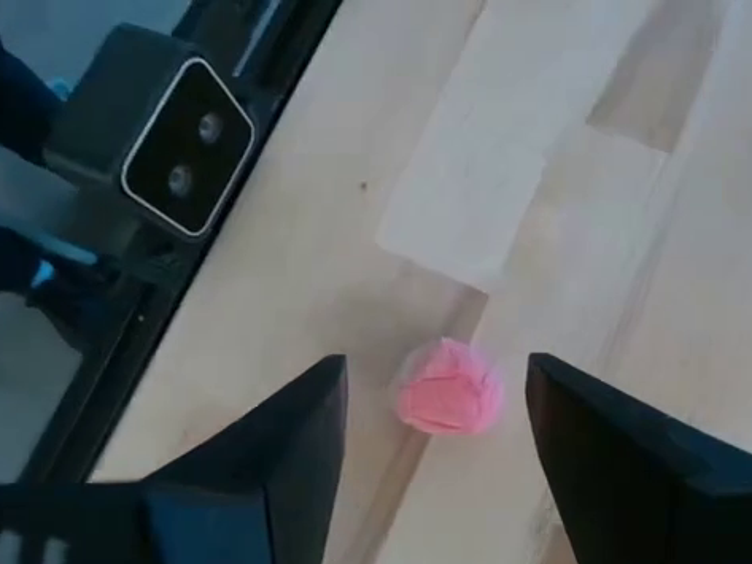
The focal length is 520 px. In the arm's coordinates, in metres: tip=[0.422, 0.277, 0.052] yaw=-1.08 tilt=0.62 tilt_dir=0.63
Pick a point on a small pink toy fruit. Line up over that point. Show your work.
Small pink toy fruit: at (449, 386)
Where the gripper would land: (441, 387)
Gap right in the image ≈ 0.002 m
Gap up in the image ≈ 0.000 m
Image right, in the arm's axes = (cos(yaw), sin(yaw)) = (cos(-1.08), sin(-1.08)) = (0.471, -0.882)
Image up, in the arm's axes = (-sin(yaw), cos(yaw)) = (0.882, 0.471)
Move = gap right * image right + gap up * image up = 0.002 * (0.471, -0.882) + 0.000 * (0.882, 0.471) = (0.001, -0.002) m
Target = tip + move = (0.422, 0.277) + (0.001, -0.002) = (0.423, 0.275) m
Distance to move = sqrt(0.001^2 + (-0.002)^2) = 0.002 m
Lined up already (within 0.02 m)? 0.002 < 0.02, so yes
